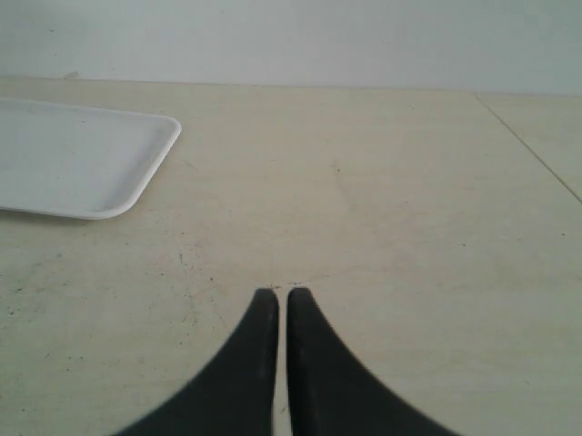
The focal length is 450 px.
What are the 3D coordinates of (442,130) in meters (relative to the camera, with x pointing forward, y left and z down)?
(0.581, -0.197, -0.089)

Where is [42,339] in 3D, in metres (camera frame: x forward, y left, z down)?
(0.300, 0.164, 0.093)

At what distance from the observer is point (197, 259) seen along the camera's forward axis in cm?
36.8

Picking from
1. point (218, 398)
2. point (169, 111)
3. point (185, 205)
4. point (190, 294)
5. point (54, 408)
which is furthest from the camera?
point (169, 111)

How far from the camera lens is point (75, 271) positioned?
35.1 cm

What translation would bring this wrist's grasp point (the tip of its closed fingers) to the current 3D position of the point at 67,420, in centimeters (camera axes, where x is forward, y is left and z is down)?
(13.8, 12.6, 9.5)

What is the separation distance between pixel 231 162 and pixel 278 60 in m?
0.23

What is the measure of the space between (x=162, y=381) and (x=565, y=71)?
2.296 feet

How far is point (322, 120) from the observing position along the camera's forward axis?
58.7cm

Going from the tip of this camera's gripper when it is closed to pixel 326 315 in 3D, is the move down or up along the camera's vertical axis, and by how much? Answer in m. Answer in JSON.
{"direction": "down", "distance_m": 0.054}

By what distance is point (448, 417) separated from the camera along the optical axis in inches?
10.75

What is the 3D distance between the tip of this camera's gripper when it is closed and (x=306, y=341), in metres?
0.03

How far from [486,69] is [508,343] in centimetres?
47.9

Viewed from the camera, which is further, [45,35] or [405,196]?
[45,35]

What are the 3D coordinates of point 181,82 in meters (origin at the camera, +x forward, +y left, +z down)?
(0.664, 0.160, -0.173)

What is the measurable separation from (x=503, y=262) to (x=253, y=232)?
0.710ft

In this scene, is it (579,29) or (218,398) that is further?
(579,29)

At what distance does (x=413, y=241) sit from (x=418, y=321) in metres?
0.09

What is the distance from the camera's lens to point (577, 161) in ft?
1.75

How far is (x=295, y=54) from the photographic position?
64.6cm

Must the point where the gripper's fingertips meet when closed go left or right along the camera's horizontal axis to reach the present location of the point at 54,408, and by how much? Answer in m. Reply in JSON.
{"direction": "left", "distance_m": 0.137}

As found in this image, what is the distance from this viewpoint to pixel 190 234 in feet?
1.29

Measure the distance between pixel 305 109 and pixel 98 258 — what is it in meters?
0.35

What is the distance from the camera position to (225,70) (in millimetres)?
658

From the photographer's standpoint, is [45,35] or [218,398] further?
[45,35]

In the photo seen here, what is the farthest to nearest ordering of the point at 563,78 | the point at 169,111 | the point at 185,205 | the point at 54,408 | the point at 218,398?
the point at 563,78 > the point at 169,111 > the point at 185,205 > the point at 54,408 > the point at 218,398

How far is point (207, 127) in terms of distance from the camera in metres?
0.56
